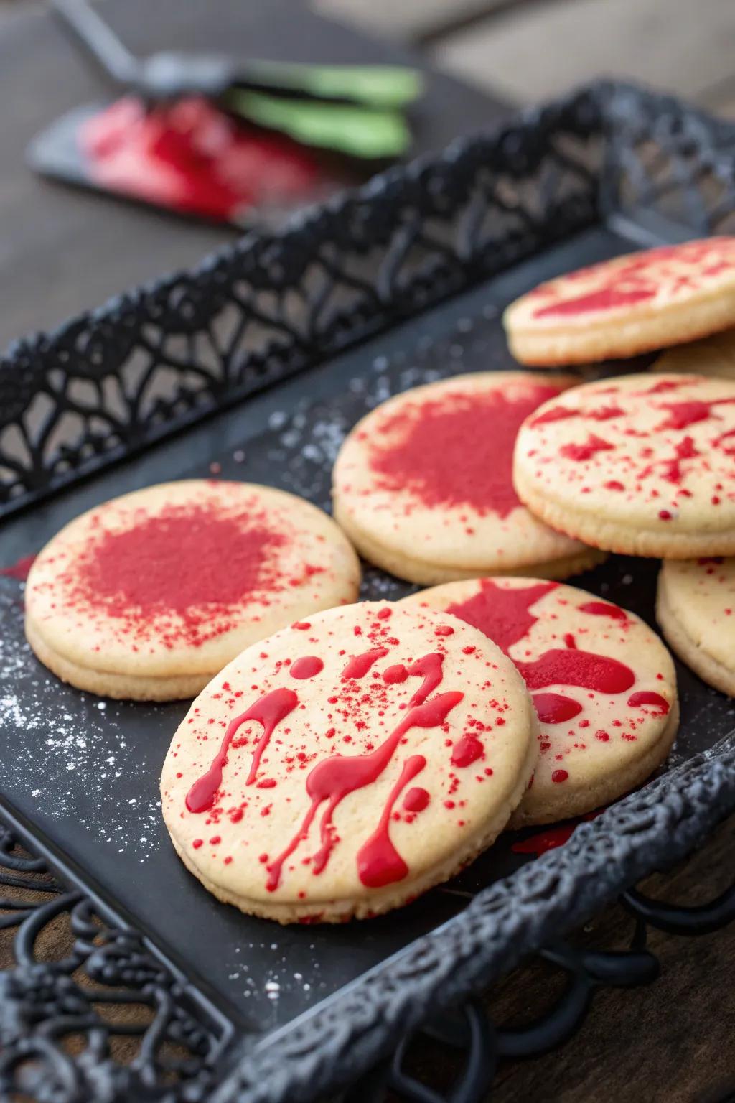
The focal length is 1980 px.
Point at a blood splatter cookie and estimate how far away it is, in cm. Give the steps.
Location: (349, 765)
Edges: (174, 844), (521, 682)
Size in pixels = sqrt((521 - 174)^2 + (844 - 682)^2) = 383 px
Actual size: about 7.3 cm
Depth = focal length * actual size / size in pixels = 1980 * 7.3 / 383 = 37.7 cm
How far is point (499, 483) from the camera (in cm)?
46.4
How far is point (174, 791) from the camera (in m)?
0.386
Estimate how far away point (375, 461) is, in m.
0.478
